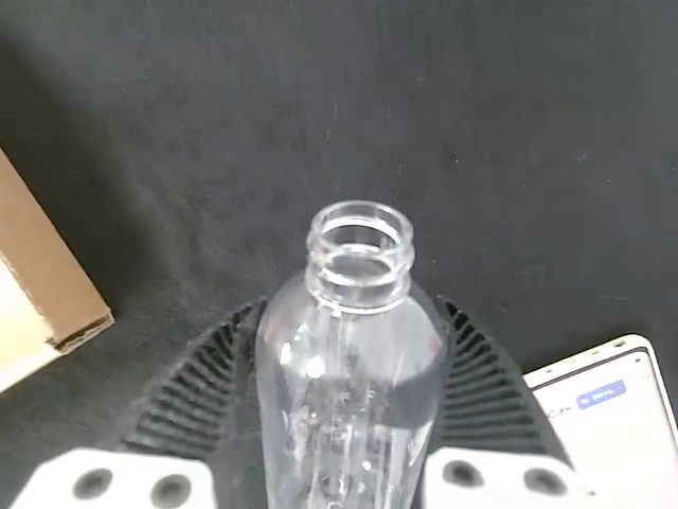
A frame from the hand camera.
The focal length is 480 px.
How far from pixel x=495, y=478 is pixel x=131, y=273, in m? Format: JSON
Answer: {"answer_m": 0.189}
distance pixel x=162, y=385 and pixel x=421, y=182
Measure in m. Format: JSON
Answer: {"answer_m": 0.153}
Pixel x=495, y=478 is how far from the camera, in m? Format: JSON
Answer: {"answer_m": 0.075}
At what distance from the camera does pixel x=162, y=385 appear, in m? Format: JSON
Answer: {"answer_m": 0.097}
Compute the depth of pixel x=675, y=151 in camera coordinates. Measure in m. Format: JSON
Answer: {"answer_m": 0.217}
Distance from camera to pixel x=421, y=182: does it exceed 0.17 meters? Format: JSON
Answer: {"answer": true}
